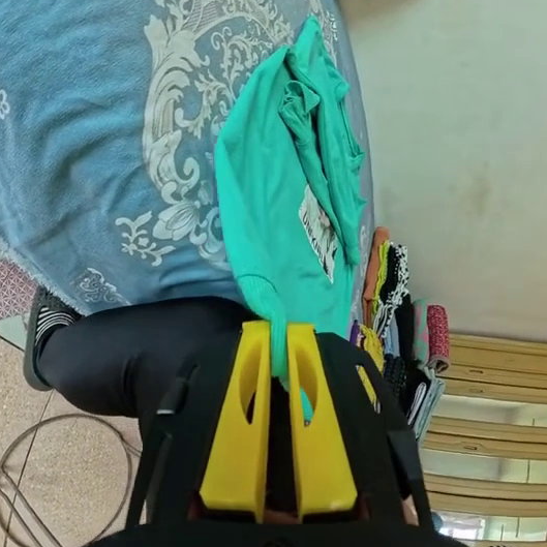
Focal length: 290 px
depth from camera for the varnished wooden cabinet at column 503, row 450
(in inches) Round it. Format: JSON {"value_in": 63}
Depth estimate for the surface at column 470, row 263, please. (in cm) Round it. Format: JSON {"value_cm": 181}
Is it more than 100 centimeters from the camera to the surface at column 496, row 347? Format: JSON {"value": true}
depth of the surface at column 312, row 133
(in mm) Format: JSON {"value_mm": 612}
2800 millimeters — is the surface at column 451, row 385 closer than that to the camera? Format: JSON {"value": true}
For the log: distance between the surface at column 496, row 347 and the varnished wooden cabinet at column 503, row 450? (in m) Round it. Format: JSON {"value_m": 0.94}
